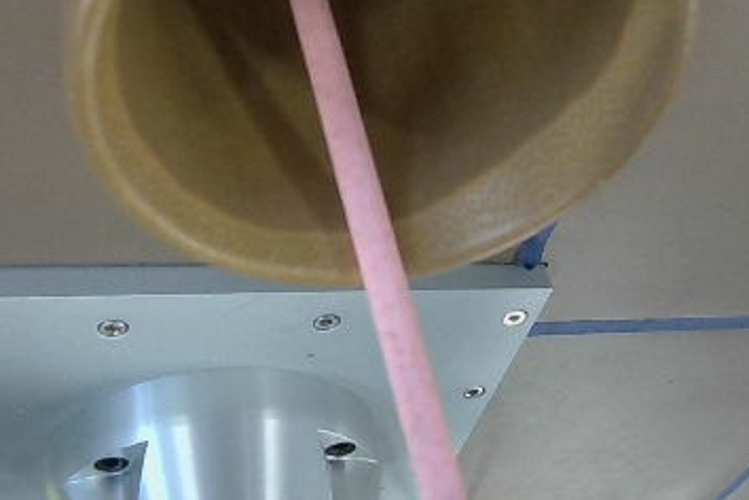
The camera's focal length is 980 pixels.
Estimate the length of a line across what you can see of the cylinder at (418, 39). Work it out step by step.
Real span: about 7.7 cm
Opposite edges: (77, 39), (688, 39)
Apparent span = 688 - 77 = 611 px
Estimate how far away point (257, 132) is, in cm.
16.4
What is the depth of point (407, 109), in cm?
17.2
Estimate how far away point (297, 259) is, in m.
0.156
